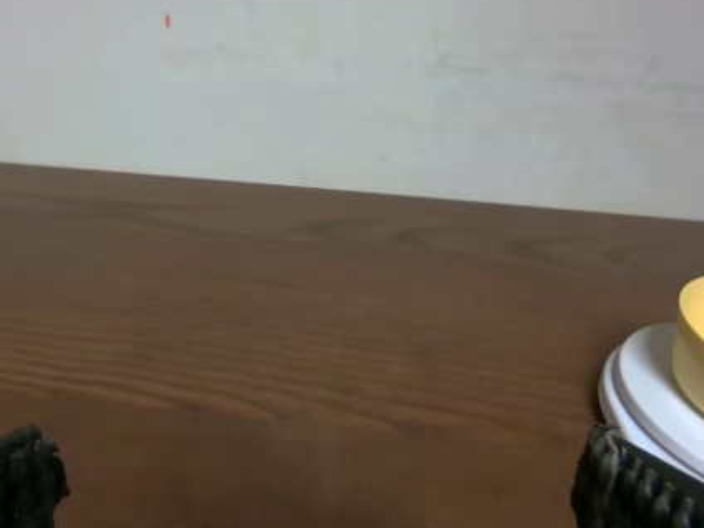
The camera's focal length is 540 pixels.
Of the surface at x=465, y=243 and the surface at x=688, y=381, the camera is farther from the surface at x=465, y=243.
The distance from the surface at x=688, y=381 to the surface at x=341, y=100 is 41 centimetres.
The camera sees the surface at x=110, y=215 at a depth of 51 centimetres.
Looking through the camera, the surface at x=638, y=405 is about 30 centimetres away.
In this image, the depth of the surface at x=691, y=369 is roughly 30 centimetres.
The surface at x=341, y=100 lies at roughly 58 centimetres from the camera.
Looking through the camera, the surface at x=465, y=125 is about 59 centimetres away.
The real-world distance between the surface at x=465, y=125 and the surface at x=110, y=215 is approximately 38 centimetres.
